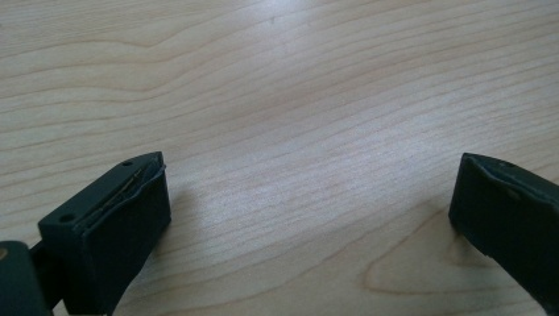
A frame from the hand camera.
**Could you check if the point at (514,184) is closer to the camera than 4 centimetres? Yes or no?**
no

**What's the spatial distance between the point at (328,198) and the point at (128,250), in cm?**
6.2 centimetres

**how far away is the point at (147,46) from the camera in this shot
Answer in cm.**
12.5 centimetres

